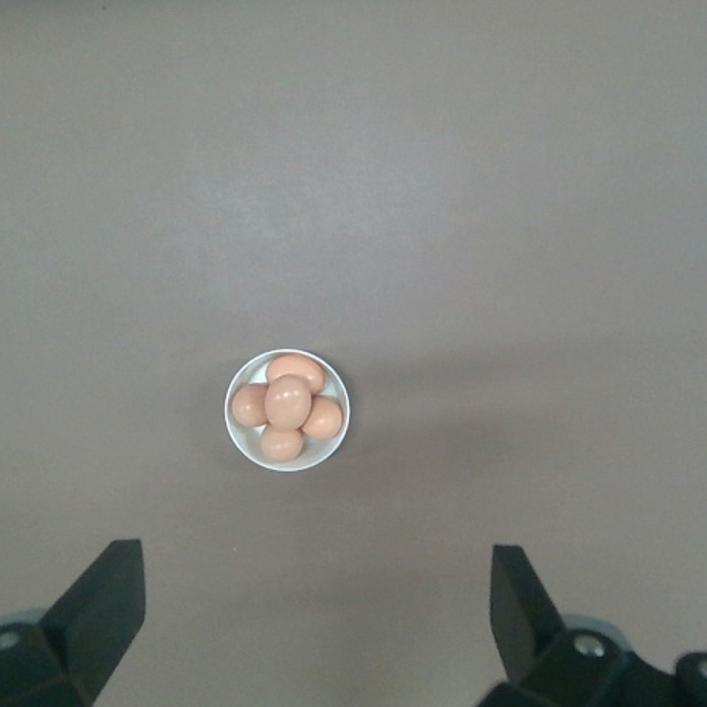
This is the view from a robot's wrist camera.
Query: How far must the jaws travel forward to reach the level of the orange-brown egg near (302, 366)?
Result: Around 408 mm
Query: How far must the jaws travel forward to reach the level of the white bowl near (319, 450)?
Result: Around 407 mm
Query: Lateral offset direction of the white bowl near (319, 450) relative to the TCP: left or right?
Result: Left
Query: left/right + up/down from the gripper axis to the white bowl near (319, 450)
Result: Left 27 mm, down 94 mm
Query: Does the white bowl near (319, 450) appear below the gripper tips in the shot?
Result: Nope
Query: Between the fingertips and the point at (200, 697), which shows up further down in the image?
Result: The point at (200, 697)
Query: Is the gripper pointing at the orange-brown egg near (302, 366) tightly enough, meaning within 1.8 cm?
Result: Nope
